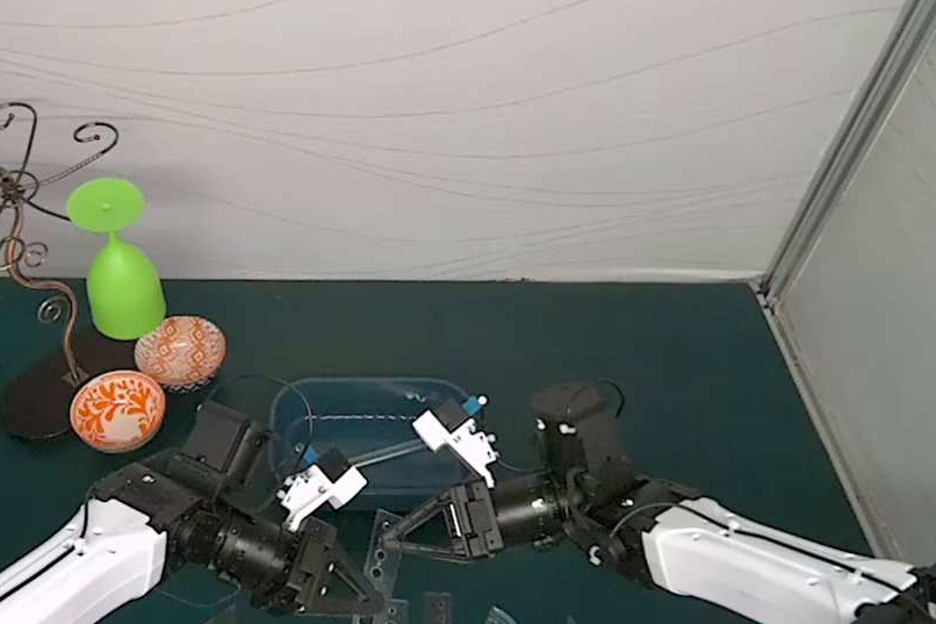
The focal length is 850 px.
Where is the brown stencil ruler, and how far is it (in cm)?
(438, 607), 92.5 cm
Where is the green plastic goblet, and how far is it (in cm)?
(123, 296), 90.9 cm
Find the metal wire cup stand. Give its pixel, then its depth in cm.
(37, 400), 107.4 cm
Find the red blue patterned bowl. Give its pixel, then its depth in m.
(187, 353), 1.145 m
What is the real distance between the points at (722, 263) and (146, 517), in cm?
98.7
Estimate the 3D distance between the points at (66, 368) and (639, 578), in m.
0.75
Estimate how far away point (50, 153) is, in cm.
91.1
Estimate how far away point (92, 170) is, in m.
0.90
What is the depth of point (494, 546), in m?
0.70
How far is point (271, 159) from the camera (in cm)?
110.9
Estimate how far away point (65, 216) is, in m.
0.84
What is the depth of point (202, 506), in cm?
63.2
